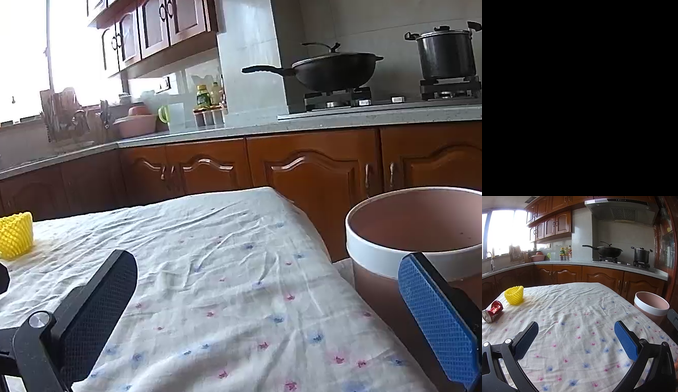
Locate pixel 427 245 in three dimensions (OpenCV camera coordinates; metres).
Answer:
(0.265, 0.078, 0.393)

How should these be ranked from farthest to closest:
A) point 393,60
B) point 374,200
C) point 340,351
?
point 393,60, point 374,200, point 340,351

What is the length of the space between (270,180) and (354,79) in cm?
46.0

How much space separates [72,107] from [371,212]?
1.853 meters

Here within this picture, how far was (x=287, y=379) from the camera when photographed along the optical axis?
0.560 feet

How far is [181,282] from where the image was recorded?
0.318 metres

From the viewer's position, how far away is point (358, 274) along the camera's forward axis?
0.302 metres

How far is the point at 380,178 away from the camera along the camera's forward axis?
2.596 ft

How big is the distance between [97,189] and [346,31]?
4.692 ft

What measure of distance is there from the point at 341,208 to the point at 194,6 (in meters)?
1.178

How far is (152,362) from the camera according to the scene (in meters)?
0.202

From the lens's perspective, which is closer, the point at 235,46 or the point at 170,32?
the point at 235,46

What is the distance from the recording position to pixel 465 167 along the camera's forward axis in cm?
63.3

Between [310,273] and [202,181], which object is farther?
[202,181]

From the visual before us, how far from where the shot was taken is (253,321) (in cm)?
23.8

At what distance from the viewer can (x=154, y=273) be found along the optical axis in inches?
13.53

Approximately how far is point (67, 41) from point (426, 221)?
8.056 ft

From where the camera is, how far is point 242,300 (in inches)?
10.58

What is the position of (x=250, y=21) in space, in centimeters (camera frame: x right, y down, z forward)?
(3.2, -75.0, 121.3)

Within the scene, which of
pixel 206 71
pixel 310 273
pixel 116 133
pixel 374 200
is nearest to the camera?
pixel 310 273

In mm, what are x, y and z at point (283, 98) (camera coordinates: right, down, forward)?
(171, -394, 1235)

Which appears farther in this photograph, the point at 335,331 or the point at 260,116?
the point at 260,116

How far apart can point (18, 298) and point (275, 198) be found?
1.389ft
